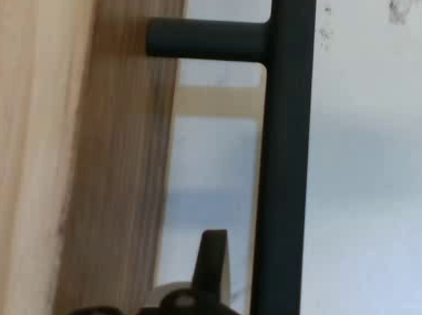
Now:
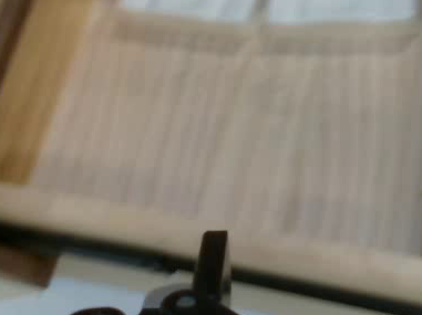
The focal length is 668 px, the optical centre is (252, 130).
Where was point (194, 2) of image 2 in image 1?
out of view
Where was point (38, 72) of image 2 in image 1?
out of view
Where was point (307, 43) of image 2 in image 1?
out of view
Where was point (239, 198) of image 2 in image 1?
out of view
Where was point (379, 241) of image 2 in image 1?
out of view
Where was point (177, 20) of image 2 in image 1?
out of view
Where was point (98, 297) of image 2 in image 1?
out of view
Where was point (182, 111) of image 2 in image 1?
out of view
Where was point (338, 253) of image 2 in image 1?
out of view
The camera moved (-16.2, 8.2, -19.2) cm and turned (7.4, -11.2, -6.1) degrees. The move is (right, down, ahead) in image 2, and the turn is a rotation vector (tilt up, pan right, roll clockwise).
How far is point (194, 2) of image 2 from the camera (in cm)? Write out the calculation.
Same point in image 1: out of view, so can't triangulate
Depth ≈ 50.9 cm
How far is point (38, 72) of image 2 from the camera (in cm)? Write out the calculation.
Same point in image 1: out of view, so can't triangulate
Depth ≈ 48.9 cm
